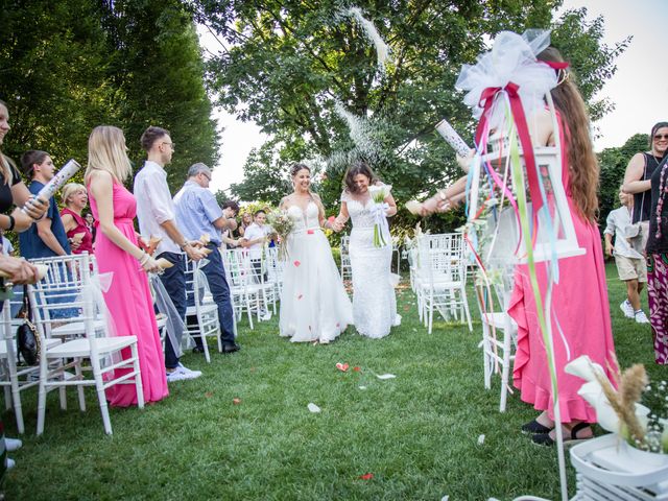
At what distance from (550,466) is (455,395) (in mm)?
1245

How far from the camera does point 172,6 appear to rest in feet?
42.4

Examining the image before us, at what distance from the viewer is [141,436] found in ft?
10.7

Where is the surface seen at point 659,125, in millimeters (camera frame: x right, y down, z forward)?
(3064, -1175, 4473)

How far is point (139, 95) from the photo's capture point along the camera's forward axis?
1559 centimetres

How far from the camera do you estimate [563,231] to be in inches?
75.7

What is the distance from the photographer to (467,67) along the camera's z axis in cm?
206

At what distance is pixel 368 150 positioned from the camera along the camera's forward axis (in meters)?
12.8

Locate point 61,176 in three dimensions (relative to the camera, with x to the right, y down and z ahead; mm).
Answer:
(-1507, -406, 2621)

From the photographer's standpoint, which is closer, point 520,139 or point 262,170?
point 520,139

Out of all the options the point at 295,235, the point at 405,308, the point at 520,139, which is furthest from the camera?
the point at 405,308

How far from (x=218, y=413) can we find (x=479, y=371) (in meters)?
2.37

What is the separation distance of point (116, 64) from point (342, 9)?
24.4 ft

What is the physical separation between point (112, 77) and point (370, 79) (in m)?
7.79

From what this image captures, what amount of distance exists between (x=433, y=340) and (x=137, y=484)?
3949 mm

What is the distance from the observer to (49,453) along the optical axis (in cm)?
304

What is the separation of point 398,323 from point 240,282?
2.71 metres

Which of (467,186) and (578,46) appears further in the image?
(578,46)

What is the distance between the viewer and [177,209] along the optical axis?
18.9ft

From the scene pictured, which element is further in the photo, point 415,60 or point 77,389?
point 415,60

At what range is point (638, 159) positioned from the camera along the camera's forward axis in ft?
15.1

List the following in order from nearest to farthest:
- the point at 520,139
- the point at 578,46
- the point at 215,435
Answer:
the point at 520,139 → the point at 215,435 → the point at 578,46

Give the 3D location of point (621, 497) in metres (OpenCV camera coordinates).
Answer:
(0.89, 0.77, 1.47)
